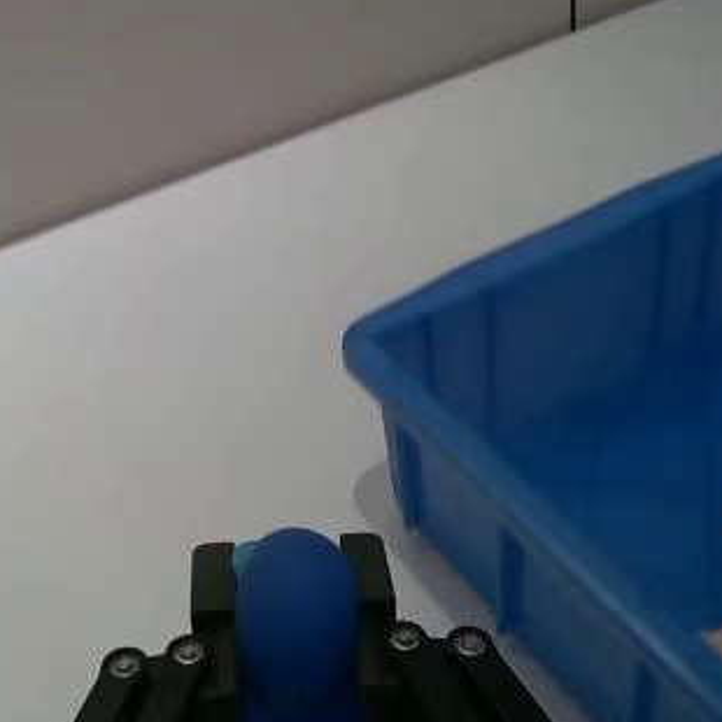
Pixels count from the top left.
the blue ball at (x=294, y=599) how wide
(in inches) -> 0.8 in
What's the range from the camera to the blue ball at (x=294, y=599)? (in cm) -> Depth: 15.1 cm.
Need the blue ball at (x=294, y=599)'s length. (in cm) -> Roughly 3.0 cm.
